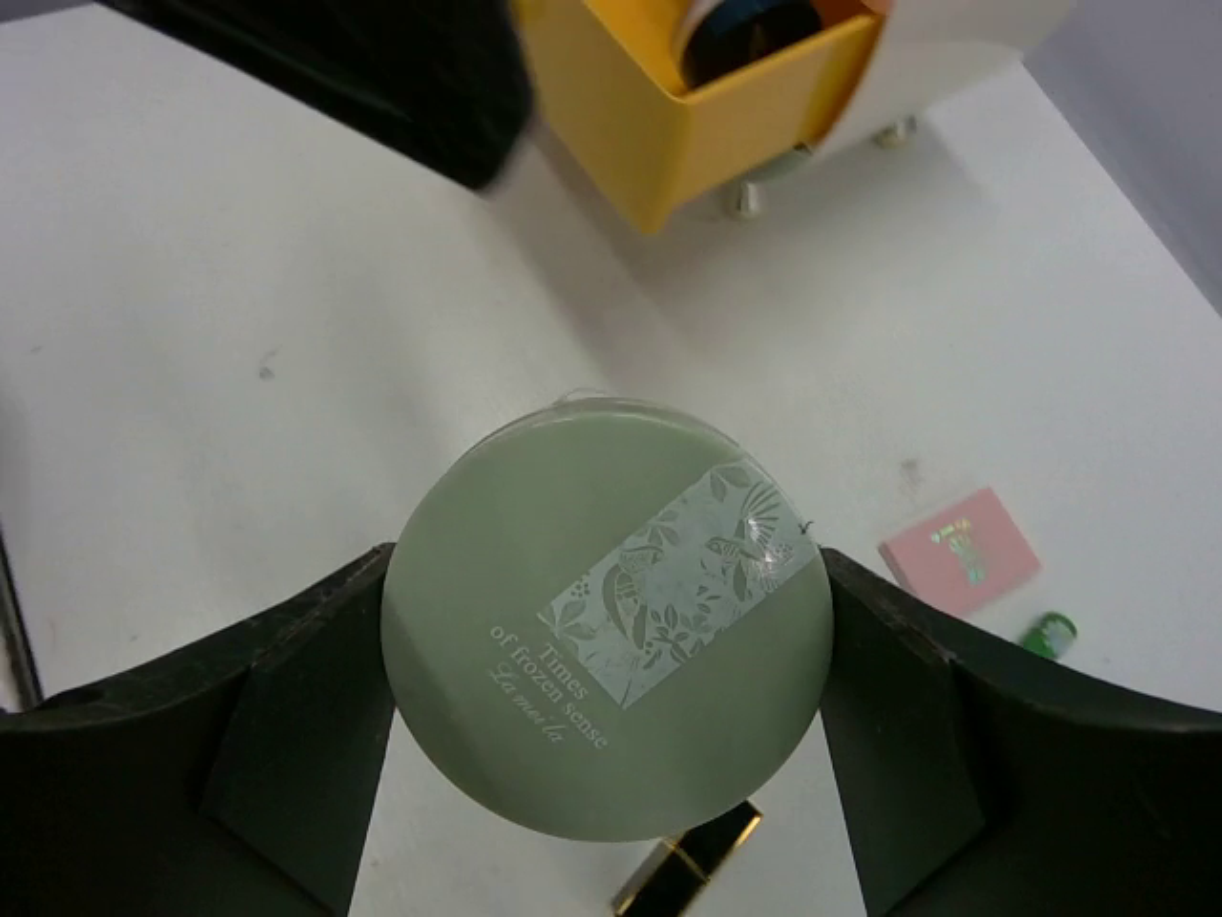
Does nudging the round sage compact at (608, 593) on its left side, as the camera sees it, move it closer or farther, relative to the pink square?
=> closer
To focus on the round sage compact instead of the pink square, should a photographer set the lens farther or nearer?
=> nearer
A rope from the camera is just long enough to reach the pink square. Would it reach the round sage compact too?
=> yes
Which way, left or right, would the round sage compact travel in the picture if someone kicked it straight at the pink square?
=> right
